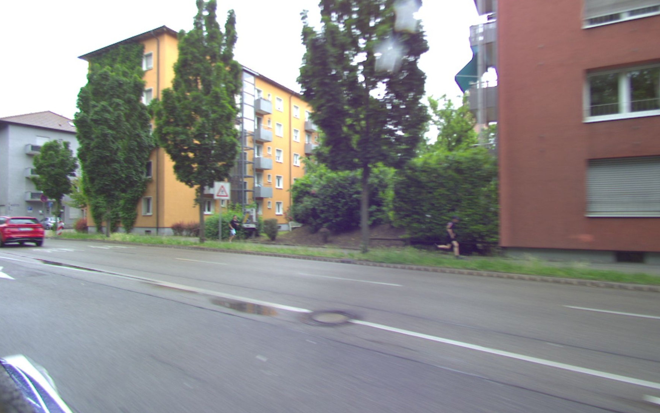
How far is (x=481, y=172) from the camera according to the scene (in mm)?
12481

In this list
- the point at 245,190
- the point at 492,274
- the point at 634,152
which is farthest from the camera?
the point at 245,190

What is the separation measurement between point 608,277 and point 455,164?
6081mm

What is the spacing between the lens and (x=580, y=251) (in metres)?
11.2

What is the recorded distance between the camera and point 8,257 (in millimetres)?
14492

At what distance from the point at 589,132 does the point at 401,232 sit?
7.75 m

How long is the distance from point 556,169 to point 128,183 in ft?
80.2

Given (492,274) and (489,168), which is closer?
(492,274)

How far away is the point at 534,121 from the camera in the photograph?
11.7m

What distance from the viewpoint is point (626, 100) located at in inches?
427

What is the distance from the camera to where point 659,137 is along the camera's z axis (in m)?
10.2

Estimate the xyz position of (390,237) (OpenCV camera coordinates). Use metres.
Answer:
(2.63, 1.30, 16.45)

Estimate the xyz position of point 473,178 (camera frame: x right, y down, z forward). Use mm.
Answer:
(4833, -926, 12591)

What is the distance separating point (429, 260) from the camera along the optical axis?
11.3 metres

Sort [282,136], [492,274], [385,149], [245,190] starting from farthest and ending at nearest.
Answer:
[282,136] → [245,190] → [385,149] → [492,274]

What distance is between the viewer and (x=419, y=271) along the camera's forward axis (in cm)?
1082

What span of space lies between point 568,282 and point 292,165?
36515 millimetres

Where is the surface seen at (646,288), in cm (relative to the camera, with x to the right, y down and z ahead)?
(663, 168, 782)

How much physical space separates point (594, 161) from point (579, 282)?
179 inches

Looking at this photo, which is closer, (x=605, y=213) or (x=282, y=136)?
(x=605, y=213)

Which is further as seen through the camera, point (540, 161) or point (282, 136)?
point (282, 136)

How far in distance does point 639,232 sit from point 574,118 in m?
3.57

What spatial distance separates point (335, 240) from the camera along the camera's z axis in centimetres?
1801
